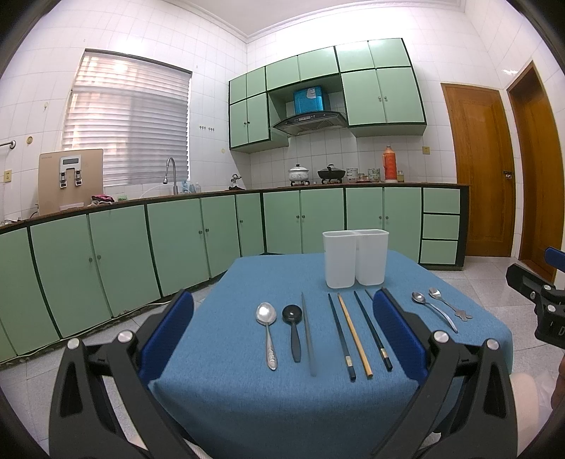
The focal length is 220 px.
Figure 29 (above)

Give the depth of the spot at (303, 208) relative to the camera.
That's 222 centimetres.
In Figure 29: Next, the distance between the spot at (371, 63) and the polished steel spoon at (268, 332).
approx 248 centimetres
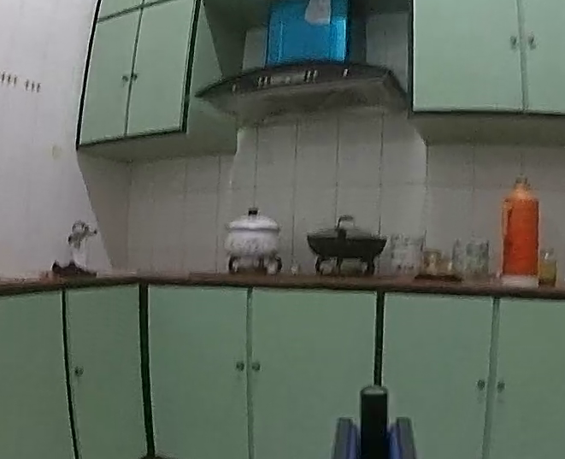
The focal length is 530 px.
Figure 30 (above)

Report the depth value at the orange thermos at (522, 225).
About 154 centimetres from the camera.
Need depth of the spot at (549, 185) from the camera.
196 centimetres or so.
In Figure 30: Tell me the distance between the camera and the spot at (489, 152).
Depth: 207 centimetres.
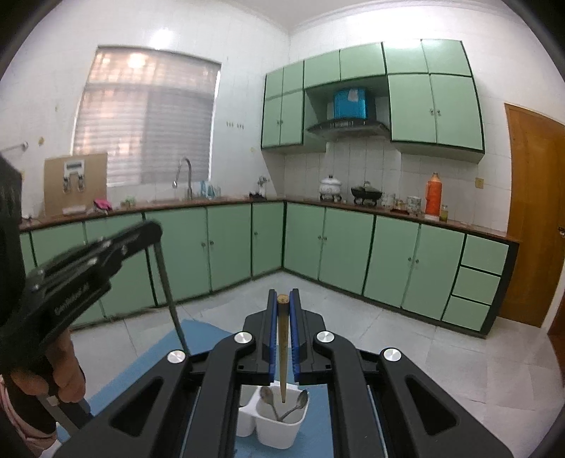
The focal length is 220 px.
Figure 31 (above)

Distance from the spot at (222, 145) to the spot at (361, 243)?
It comes to 172 centimetres.
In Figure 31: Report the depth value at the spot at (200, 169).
Depth: 200 centimetres.
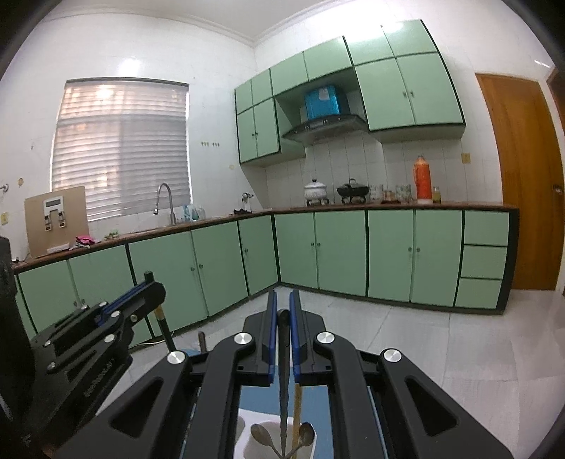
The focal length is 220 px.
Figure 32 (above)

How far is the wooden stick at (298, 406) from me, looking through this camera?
Roughly 16 centimetres.
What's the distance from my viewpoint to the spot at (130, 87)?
Looks like 133 centimetres.
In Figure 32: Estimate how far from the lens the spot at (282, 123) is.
Close to 206 centimetres.
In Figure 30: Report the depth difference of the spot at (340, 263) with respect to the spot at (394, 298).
About 37 centimetres further away.
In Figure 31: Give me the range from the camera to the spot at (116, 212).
Looks like 106 centimetres.
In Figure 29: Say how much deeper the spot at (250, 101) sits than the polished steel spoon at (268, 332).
About 208 centimetres.
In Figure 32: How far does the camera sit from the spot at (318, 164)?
Depth: 230 centimetres.
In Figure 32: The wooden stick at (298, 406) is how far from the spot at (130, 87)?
Straight line: 254 centimetres.
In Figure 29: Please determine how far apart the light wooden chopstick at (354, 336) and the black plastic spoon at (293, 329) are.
approx 10 centimetres
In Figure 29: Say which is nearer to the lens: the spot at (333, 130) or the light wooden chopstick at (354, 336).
The light wooden chopstick at (354, 336), it seems.
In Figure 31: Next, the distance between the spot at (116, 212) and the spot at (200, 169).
About 111 centimetres, straight-line.
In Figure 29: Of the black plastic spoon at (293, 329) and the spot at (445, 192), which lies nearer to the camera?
The black plastic spoon at (293, 329), it seems.
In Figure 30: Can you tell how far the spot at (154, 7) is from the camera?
228 centimetres.
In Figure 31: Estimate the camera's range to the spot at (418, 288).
Approximately 140 centimetres.
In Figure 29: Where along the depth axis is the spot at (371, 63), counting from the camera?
It's about 160 centimetres away.
